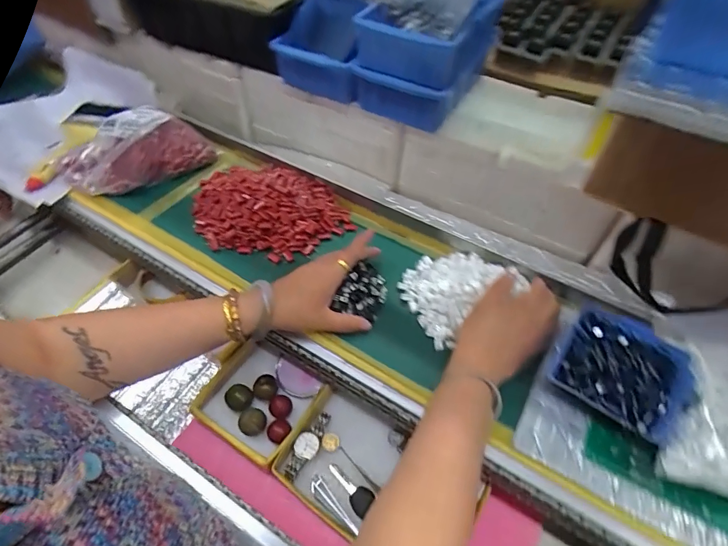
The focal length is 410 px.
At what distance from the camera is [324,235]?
532 millimetres

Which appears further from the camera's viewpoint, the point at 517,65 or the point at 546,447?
the point at 517,65

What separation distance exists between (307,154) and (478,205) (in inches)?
12.03

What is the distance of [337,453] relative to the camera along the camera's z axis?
1.496 feet

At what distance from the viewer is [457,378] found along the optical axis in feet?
1.244

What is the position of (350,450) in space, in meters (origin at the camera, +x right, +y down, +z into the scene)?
(-0.015, 0.197, 0.457)

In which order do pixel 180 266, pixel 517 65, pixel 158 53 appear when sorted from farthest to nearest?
pixel 158 53 > pixel 517 65 > pixel 180 266

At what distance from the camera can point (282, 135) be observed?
71.6cm

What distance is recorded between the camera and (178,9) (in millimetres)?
642

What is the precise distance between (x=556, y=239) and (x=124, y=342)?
534 millimetres

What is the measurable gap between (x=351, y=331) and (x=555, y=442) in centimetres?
21.8

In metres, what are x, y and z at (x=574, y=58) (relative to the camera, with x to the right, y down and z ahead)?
(0.326, -0.331, 0.636)

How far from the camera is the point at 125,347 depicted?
0.389 m

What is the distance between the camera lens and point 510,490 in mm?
393

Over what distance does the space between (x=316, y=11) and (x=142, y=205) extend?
402mm

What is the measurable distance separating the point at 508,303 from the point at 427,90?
0.919 feet

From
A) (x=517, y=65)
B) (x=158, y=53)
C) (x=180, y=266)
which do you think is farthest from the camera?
(x=158, y=53)

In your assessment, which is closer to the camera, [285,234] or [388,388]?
[388,388]

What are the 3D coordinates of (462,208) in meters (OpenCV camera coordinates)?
(0.146, -0.095, 0.611)

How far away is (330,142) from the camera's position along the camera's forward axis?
660 mm

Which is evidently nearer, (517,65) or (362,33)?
(362,33)

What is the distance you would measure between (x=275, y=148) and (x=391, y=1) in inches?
12.79

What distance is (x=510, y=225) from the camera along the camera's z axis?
1.938ft
